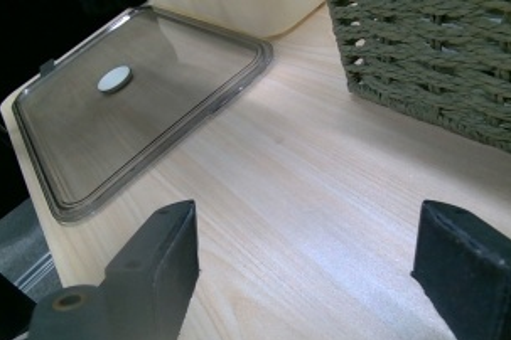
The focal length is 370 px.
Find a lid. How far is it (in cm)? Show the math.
Position in the image: (123, 96)
Edges: (36, 167), (207, 25)
Size in the image = sqrt((207 - 36)^2 + (167 - 25)^2) = 222 px
Physical size ≈ 20.1 cm
Distance from the camera = focal length * physical size / size in the image = 370 * 20.1 / 222 = 33.5 cm
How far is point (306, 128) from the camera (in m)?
0.216
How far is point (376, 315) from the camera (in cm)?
13.8
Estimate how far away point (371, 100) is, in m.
0.207
